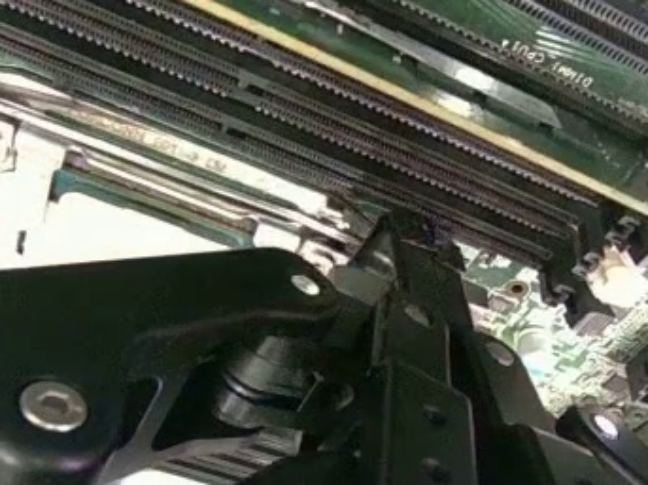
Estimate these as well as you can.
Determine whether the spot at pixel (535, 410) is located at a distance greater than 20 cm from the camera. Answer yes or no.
no
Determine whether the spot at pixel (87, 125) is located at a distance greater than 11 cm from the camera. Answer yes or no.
yes
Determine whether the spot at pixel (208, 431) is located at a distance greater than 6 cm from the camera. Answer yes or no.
yes
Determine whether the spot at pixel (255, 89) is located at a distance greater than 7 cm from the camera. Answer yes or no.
yes
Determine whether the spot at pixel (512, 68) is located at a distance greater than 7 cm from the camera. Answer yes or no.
yes
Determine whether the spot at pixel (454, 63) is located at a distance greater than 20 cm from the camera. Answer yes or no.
no
